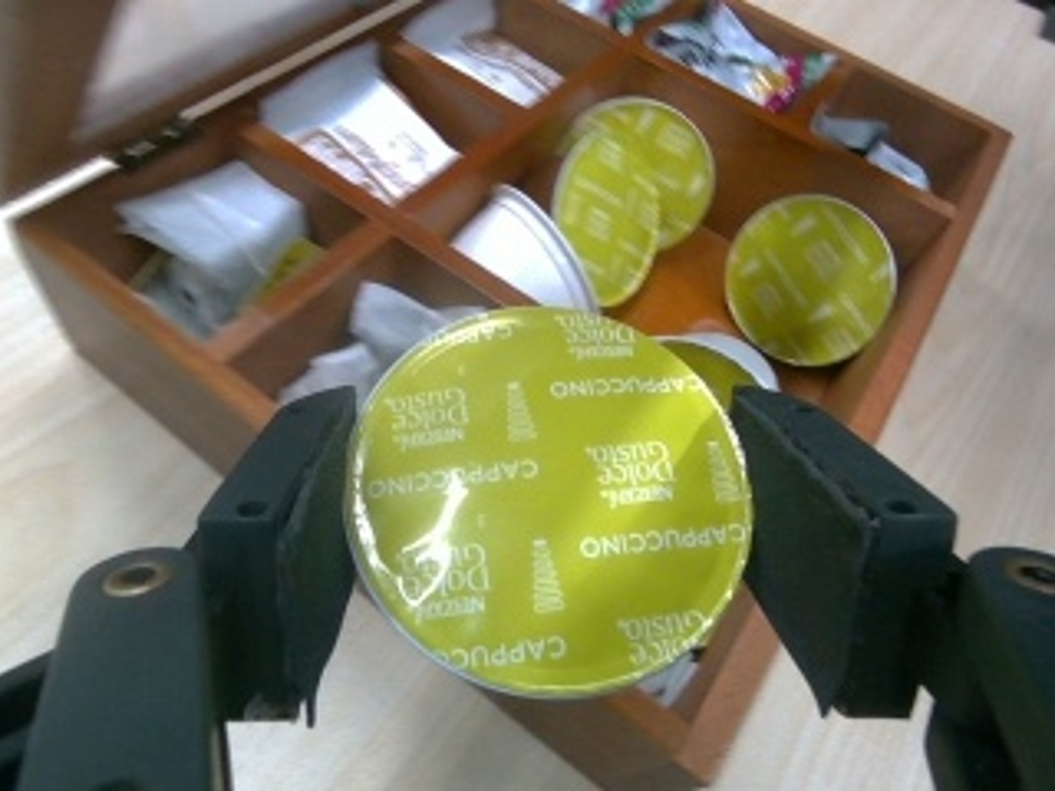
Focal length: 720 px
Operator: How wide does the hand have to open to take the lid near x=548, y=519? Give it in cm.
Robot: It measures about 4.6 cm.
